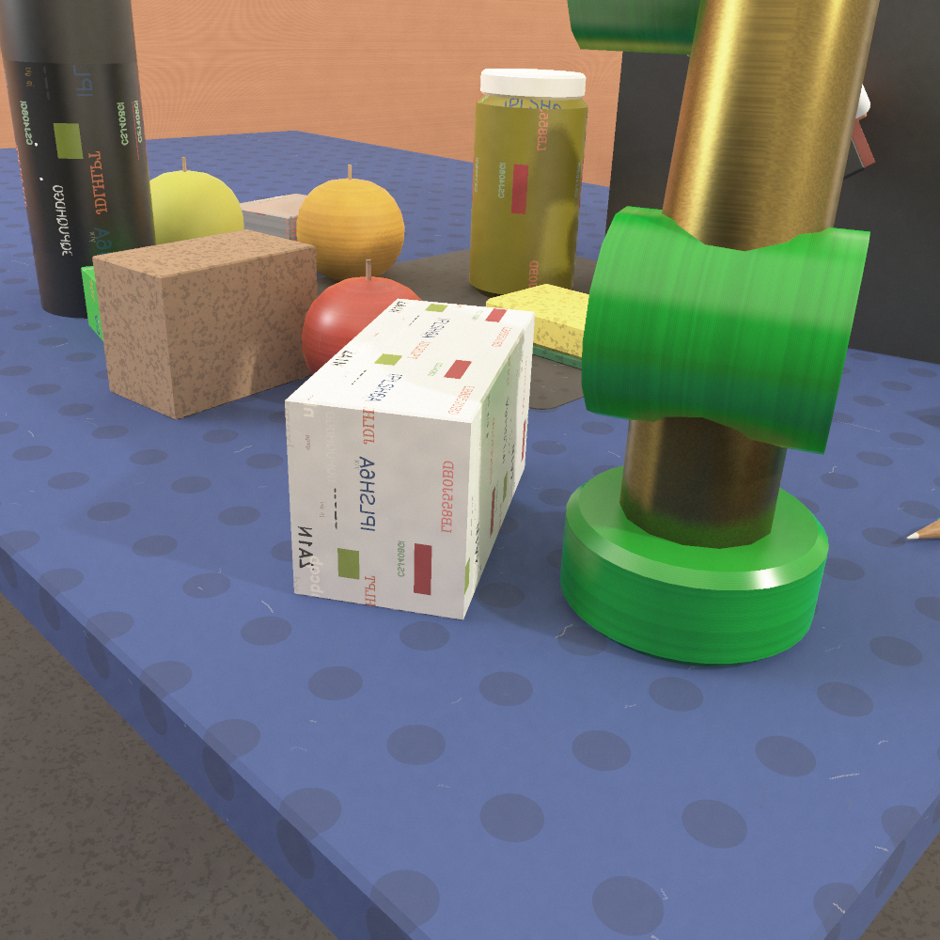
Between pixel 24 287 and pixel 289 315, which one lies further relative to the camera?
pixel 24 287

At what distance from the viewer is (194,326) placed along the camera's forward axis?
0.461m

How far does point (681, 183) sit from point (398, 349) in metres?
0.118

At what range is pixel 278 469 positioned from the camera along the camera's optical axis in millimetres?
425

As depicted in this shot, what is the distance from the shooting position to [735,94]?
0.271 m

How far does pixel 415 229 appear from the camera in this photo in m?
0.896

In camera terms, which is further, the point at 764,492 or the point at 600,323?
the point at 764,492

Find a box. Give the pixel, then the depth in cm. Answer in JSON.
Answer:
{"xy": [409, 456], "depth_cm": 30.2}

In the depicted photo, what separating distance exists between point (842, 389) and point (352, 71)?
3.304 m

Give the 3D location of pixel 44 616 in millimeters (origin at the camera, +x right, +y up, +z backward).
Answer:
(-153, -52, -345)

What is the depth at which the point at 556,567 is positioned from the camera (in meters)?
0.358

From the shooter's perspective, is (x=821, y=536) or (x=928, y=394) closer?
(x=821, y=536)

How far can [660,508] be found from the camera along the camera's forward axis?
1.003 ft

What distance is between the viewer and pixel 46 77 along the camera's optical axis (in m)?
0.552

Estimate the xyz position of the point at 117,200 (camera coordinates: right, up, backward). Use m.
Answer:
(-0.217, 0.166, -0.592)

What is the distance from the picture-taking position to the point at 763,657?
305mm

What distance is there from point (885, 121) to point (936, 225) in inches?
2.64

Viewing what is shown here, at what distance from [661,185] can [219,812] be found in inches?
19.68
